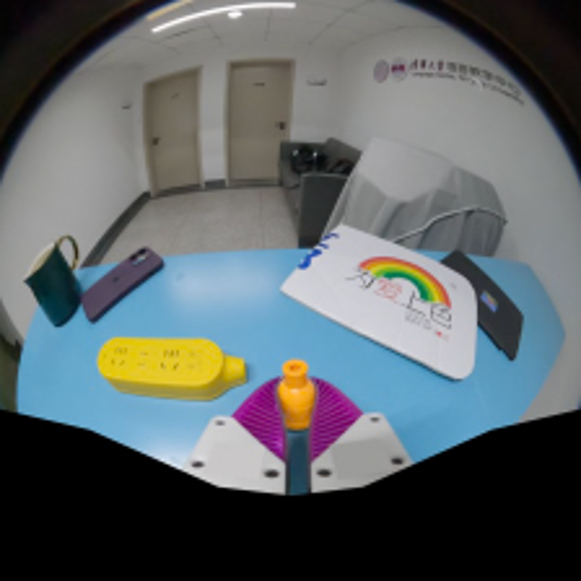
Input: Judge whether the spot at pixel column 226, row 385 lies more than 32 centimeters away from the camera. Format: JSON
Output: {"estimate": false}
Input: What's the straight distance from the spot at pixel column 333, row 296 over to the spot at pixel column 226, row 385? [cm] Format: JSON
Output: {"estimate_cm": 17.2}
Input: Tell me the distance from the viewpoint to the spot at pixel column 304, row 97. [cm] Format: JSON
Output: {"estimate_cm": 225.4}
Input: Camera distance of the spot at pixel column 335, row 341? [cm] Format: JSON
Output: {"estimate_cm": 25.3}
Input: Is the gap between the camera and the spot at pixel column 263, row 102 smaller than 100 centimeters? Format: JSON
Output: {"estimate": false}
